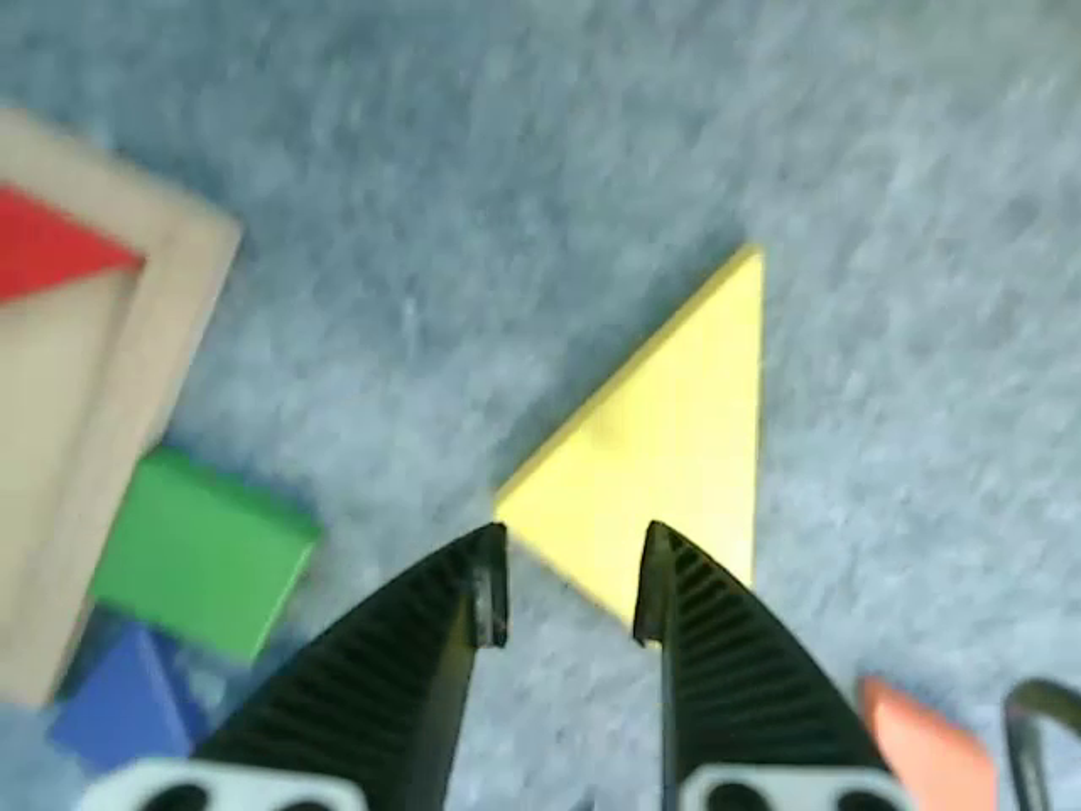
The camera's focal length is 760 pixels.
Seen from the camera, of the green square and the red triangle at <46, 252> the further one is the green square.
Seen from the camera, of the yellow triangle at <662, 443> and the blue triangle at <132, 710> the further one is the blue triangle.
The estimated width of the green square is 1.4 inches.
